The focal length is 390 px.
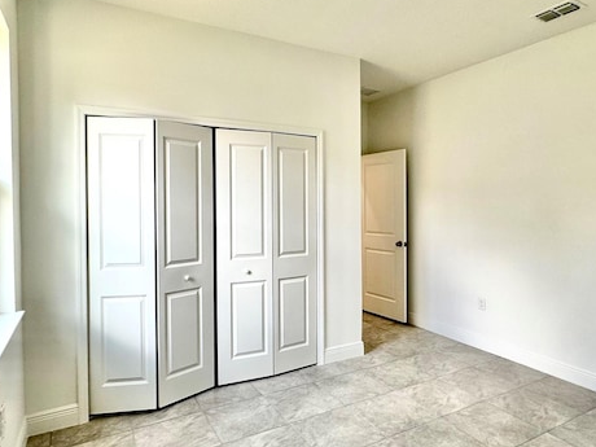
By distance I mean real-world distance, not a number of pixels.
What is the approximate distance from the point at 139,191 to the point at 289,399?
1820 millimetres

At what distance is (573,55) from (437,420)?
9.57 ft

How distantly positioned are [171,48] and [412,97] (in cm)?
280

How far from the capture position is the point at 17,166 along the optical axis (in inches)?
93.8

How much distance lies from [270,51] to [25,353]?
2.75 meters

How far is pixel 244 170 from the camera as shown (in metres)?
3.10

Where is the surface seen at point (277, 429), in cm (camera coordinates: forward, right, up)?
(253, -12, -129)

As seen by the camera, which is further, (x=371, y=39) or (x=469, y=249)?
(x=469, y=249)

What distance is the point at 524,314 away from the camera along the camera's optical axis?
3442mm

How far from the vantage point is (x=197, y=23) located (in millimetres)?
2927

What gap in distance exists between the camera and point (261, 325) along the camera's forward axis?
3.26 meters

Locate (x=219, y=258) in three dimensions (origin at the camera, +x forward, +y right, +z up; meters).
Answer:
(3.08, -0.60, -0.27)

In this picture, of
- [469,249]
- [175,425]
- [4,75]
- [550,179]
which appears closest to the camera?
[4,75]

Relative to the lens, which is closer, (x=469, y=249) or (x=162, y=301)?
(x=162, y=301)

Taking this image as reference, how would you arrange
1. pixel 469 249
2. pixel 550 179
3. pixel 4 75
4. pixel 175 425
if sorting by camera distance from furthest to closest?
pixel 469 249 > pixel 550 179 > pixel 175 425 > pixel 4 75

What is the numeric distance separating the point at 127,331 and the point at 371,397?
1.78 metres

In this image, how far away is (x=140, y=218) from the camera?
269 cm

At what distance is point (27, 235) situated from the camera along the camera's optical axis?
8.23ft

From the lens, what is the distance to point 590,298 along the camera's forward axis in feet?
9.72

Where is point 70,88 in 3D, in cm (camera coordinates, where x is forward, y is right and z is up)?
(258, -147, 88)

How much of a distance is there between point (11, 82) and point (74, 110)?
0.42 m

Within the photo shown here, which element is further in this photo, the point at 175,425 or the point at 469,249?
the point at 469,249

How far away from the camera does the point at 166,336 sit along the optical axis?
9.21 ft
